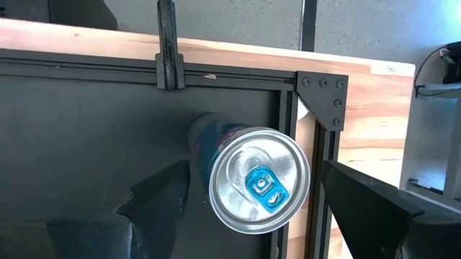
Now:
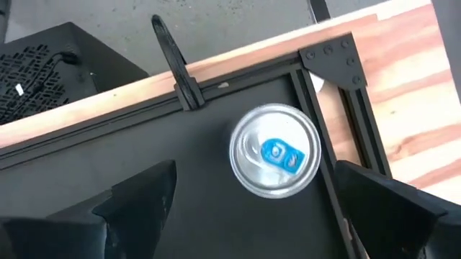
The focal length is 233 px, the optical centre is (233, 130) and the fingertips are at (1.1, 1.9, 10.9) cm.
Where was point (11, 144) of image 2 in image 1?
out of view
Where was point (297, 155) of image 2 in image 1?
[280, 193]
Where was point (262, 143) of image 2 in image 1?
[250, 170]
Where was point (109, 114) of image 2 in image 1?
[62, 55]
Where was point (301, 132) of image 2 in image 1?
[293, 169]
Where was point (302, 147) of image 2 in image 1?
[288, 186]
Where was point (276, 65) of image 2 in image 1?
[271, 78]
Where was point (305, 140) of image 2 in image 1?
[293, 179]
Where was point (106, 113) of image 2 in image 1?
[57, 52]
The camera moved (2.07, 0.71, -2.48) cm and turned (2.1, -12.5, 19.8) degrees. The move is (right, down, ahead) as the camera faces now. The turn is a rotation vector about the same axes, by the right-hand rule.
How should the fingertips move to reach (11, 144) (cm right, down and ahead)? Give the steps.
Match in image 1: out of view, so can't triangulate
Depth by eye ≈ 23.5 cm
Right of the camera ≈ -22.7 cm
Down from the camera ≈ 1.5 cm
Offset = (right, down, depth) - fingertips = (-22.7, 1.5, 23.5) - (1.1, 1.9, 10.9) = (-23.8, -0.4, 12.6) cm
If I closed now, would that point be between the fingertips? no
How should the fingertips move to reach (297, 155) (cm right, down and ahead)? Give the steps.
Match in image 1: (280, 193)
Lens distortion: small
Corrected for the turn = (280, 193) rotated by (-2.1, 12.5, -19.8) degrees = (359, 177)
Parallax in x = 359 - 297 = 62 px
Pixels from centre = 359 - 233 = 126 px
Depth = (focal length · move right - pixels from centre · move ahead) / parallax = (233 · 2.07 - 126 · (-2.48)) / 62 = (482.31 - (-312.48)) / 62 = 794.79 / 62 = 12.8 cm
Right of the camera = (x - centre x) · depth / focal length = (297 - 233) · 12.8 / 233 = 3.5 cm
Down from the camera = (y - centre y) · depth / focal length = (155 - 130) · 12.8 / 233 = 1.4 cm
Offset = (right, down, depth) - fingertips = (3.5, 1.4, 12.8) - (1.1, 1.9, 10.9) = (2.4, -0.5, 1.9) cm
If I closed now, would that point be between the fingertips? no
